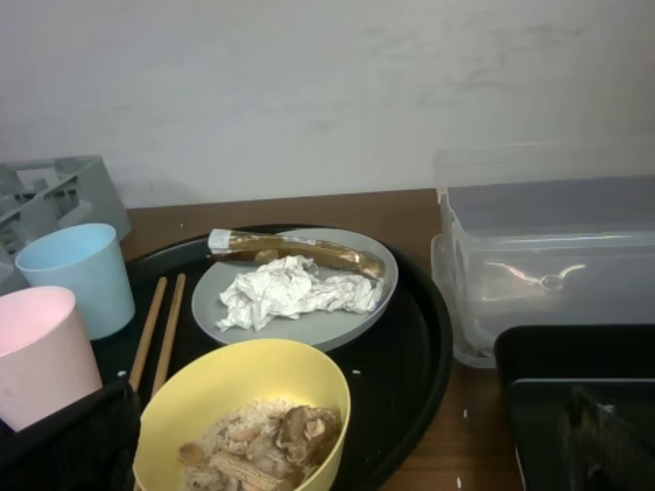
Compare the grey plate at (325, 329) and the yellow bowl at (261, 368): which one is farther from the gripper's fingertips?
The grey plate
In which horizontal direction in the image should the gripper be moved to increase its clearance from the wooden chopstick at (137, 370)?
Right
Looking at this image, if the gripper moves 0.15 m forward, will the fingertips stop short of the wooden chopstick at (137, 370)? Write 1 for yes and 0 for no.
1
